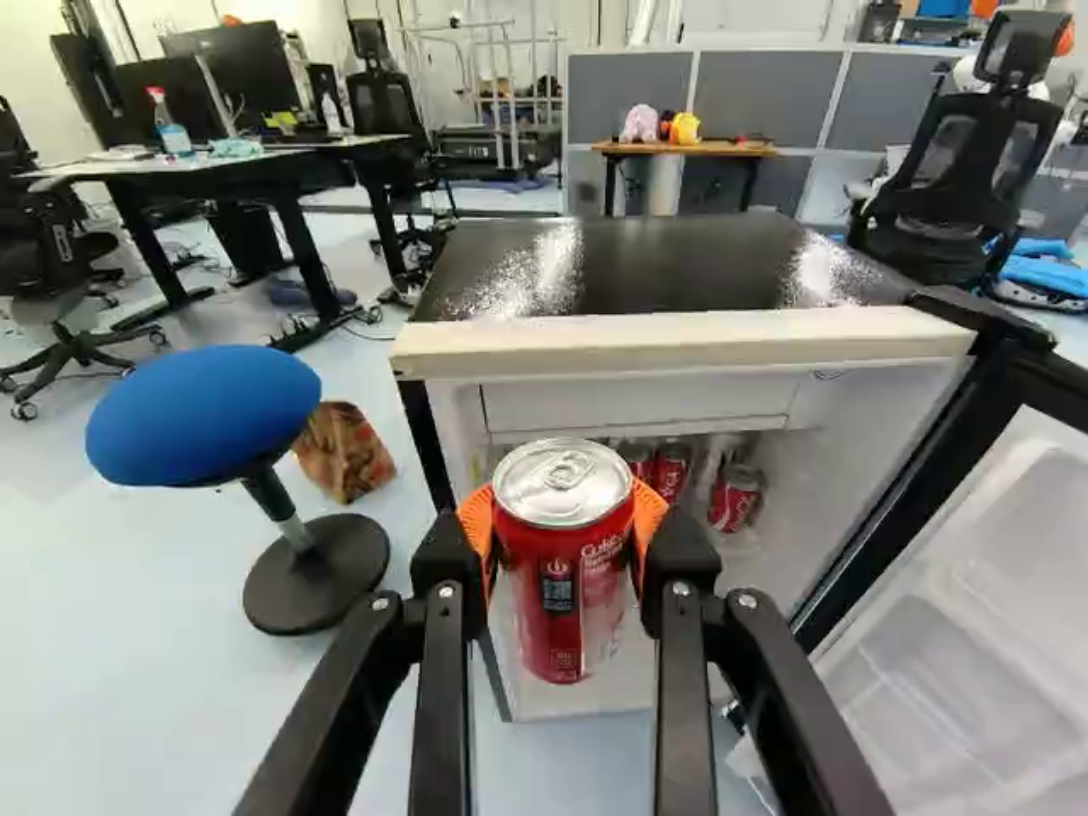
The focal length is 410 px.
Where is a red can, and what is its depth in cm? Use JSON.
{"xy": [556, 594], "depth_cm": 16.3}
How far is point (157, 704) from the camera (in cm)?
78.8
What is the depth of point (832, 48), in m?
2.30
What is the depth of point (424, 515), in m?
1.16
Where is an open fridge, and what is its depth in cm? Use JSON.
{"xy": [680, 269], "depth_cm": 39.8}
